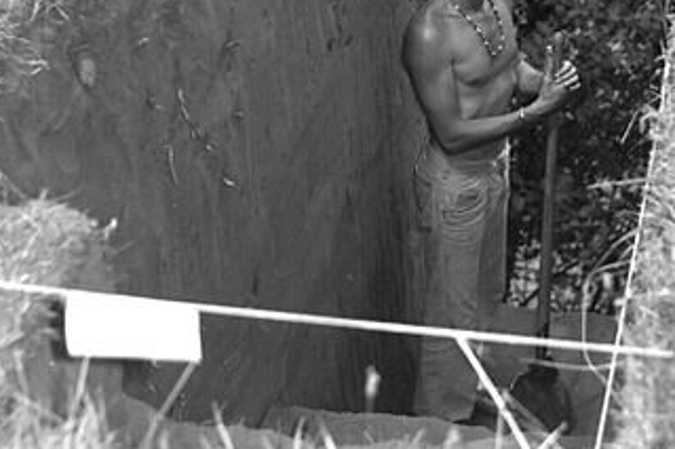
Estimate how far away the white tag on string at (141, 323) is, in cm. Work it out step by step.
Opposite edges: (63, 325), (200, 330)
Real size ≈ 23.0 cm
Size in the image = √((200 − 63)² + (330 − 325)²) = 137 px
Focal length ≈ 1530 px
Distance from the camera = focal length × real size / size in the image = 1530 × 23.0 / 137 = 256.9 cm
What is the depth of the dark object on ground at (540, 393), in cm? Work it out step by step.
Opposite edges: (542, 362), (542, 431)
Real size ≈ 27.7 cm
Size in the image = 431 − 362 = 69 px
Distance from the camera = focal length × real size / size in the image = 1530 × 27.7 / 69 = 614.2 cm
